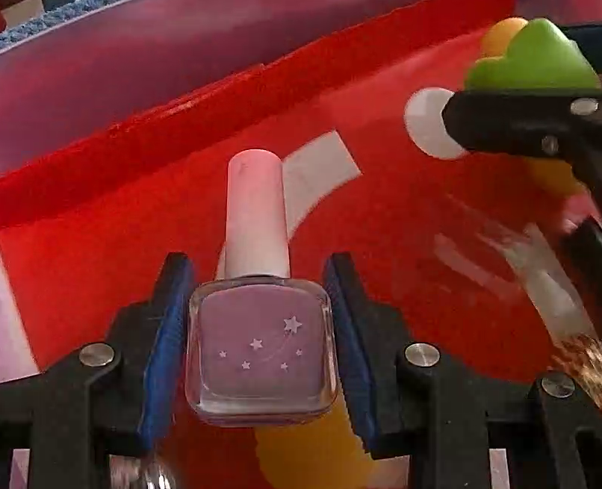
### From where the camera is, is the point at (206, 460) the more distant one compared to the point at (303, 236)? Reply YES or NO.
NO

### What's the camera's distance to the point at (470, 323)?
Approximately 6.4 in.

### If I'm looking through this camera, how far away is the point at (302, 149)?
Depth: 6.8 in.

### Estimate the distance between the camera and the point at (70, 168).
The depth is 5.6 in.

